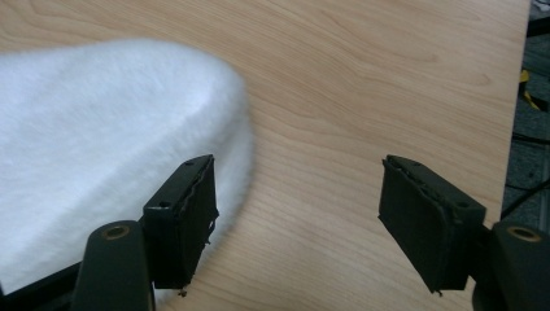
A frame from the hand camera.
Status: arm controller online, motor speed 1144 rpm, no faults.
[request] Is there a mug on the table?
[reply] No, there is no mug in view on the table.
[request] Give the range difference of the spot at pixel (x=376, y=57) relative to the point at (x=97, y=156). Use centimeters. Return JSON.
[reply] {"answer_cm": 7.4}
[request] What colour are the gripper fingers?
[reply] The gripper fingers are black.
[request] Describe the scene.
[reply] A soft, white, fuzzy item lies on a table with a light wood-grain surface. Two black gripper fingers reach in from the bottom of the view. Past the table's right edge, some dark cables and a darker floor area are visible.
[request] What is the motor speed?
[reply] 1144 rpm
